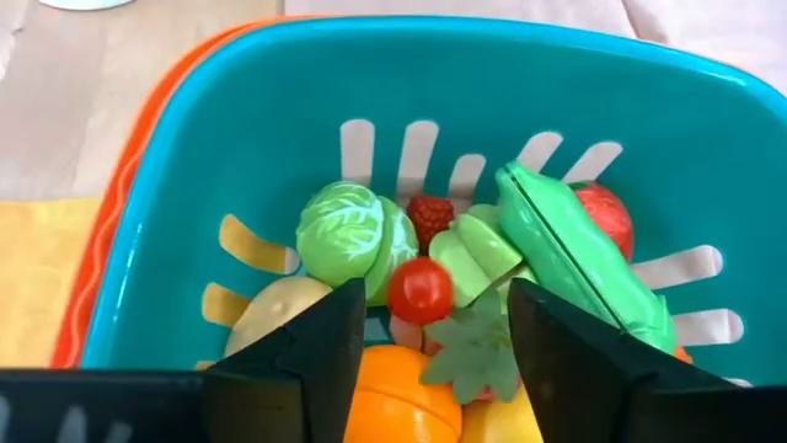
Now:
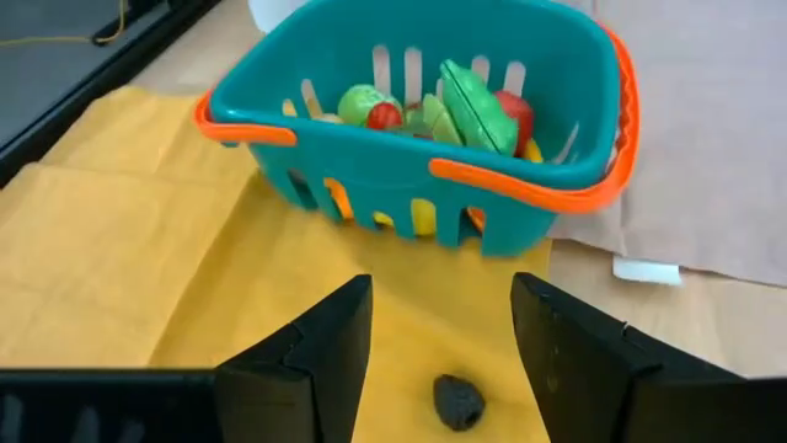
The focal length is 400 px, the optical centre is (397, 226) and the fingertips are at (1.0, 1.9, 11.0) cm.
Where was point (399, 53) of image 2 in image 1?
[394, 129]
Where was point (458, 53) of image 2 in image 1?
[508, 131]
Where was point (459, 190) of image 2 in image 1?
out of view
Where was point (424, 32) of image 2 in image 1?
[453, 101]
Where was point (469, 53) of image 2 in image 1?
[528, 130]
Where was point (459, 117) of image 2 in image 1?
[550, 278]
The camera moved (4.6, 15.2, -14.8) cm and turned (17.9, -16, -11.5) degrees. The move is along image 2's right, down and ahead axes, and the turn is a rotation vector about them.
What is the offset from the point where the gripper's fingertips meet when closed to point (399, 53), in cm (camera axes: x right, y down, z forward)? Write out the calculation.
In image 1: (394, 129)
Lens distortion: small
Without the rotation = (394, 129) rotated by (-17.9, 16, 11.5) degrees = (515, 267)
Parallax in y = 267 − 53 = 214 px
Pixels from centre = 267 − 226 = 41 px
Depth = (focal length × move down − pixels from centre × move ahead) / parallax = (400 × 15.2 − 41 × (-14.8)) / 214 = (6080 − (-606.8)) / 214 = 6686.8 / 214 = 31.2 cm
Right of the camera = (x − centre x) × depth / focal length = (399 − 397) × 31.2 / 400 = 0.2 cm
Down from the camera = (y − centre y) × depth / focal length = (53 − 226) × 31.2 / 400 = -13.5 cm
Offset = (right, down, depth) − fingertips = (0.2, -13.5, 31.2) − (1.0, 1.9, 11.0) = (-0.8, -15.4, 20.2) cm
Between the fingers? no
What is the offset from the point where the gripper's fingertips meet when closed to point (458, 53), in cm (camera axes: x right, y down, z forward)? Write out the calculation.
In image 1: (508, 131)
Lens distortion: small
Without the rotation = (508, 131) rotated by (-17.9, 16, 11.5) degrees = (645, 293)
Parallax in y = 293 − 53 = 240 px
Pixels from centre = 293 − 226 = 67 px
Depth = (focal length × move down − pixels from centre × move ahead) / parallax = (400 × 15.2 − 67 × (-14.8)) / 240 = (6080 − (-991.6)) / 240 = 7071.6 / 240 = 29.5 cm
Right of the camera = (x − centre x) × depth / focal length = (458 − 397) × 29.5 / 400 = 4.5 cm
Down from the camera = (y − centre y) × depth / focal length = (53 − 226) × 29.5 / 400 = -12.8 cm
Offset = (right, down, depth) − fingertips = (4.5, -12.8, 29.5) − (1.0, 1.9, 11.0) = (3.5, -14.7, 18.5) cm
Between the fingers? no
